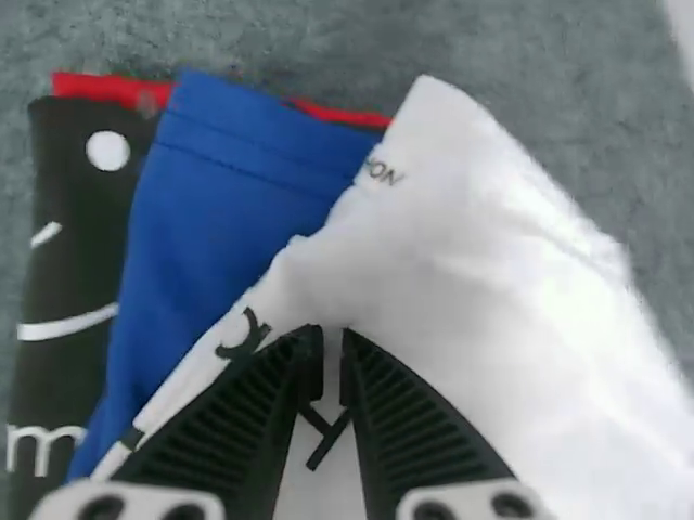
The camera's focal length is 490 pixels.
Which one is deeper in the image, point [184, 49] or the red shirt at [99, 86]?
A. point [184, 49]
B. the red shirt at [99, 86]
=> A
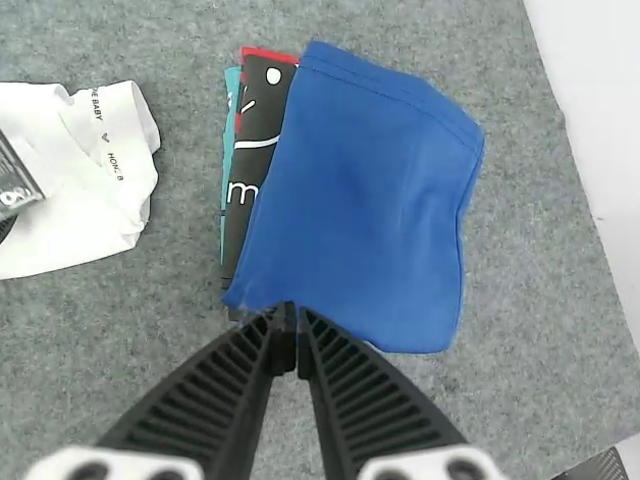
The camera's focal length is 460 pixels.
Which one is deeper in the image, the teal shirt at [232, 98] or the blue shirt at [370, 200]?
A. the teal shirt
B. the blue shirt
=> A
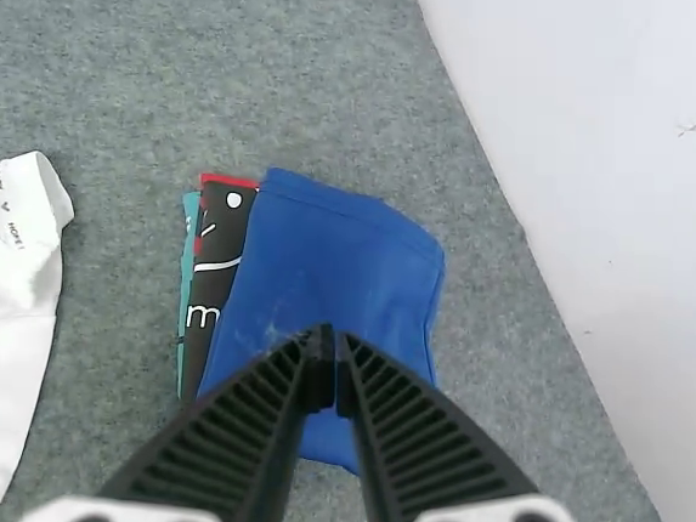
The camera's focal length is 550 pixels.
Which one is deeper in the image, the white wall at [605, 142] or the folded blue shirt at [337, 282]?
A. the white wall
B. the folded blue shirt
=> A
